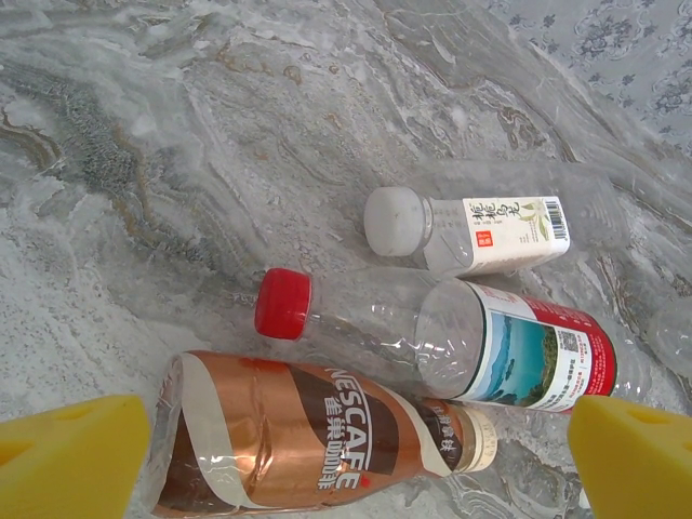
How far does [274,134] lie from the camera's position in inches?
10.55

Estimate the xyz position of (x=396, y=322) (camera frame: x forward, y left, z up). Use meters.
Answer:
(0.191, -0.020, -0.028)

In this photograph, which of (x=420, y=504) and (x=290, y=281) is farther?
(x=420, y=504)

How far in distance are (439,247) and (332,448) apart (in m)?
0.128

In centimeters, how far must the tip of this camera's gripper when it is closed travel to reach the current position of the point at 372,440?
8.3

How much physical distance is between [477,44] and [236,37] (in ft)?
0.768

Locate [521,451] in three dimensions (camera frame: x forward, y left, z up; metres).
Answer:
(0.258, -0.105, -0.117)

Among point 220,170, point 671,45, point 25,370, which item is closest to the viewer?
point 25,370

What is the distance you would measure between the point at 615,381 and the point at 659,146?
1.229 feet

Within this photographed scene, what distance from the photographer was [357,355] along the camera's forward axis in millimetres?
204

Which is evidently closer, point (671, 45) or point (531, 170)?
point (531, 170)

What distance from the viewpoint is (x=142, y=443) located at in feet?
0.304

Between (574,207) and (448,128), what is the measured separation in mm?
132

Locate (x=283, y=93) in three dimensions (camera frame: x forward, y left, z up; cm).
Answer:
(28.2, 4.5, 11.1)

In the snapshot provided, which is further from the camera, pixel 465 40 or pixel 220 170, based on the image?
pixel 465 40

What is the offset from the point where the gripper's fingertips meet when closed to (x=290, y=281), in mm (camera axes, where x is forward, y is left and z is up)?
(96, 28, 25)

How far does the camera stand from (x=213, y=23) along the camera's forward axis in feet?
0.918

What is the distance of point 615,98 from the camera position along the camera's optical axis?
49.1cm

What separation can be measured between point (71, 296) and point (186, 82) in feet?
0.467

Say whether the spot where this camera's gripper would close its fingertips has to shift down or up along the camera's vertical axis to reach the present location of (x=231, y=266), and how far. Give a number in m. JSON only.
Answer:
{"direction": "up", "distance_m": 0.032}

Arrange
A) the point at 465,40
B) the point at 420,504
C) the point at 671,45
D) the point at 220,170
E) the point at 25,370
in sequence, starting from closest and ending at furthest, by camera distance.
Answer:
the point at 25,370 → the point at 420,504 → the point at 220,170 → the point at 465,40 → the point at 671,45

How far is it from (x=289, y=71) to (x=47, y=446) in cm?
27.5

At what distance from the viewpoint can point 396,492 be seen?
0.219 m

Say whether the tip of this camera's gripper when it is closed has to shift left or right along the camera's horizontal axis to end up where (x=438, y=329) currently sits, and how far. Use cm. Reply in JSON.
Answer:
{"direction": "right", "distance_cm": 3.8}

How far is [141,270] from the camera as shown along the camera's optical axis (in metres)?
0.207

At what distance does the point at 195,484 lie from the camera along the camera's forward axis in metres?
0.135

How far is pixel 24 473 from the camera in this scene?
61mm
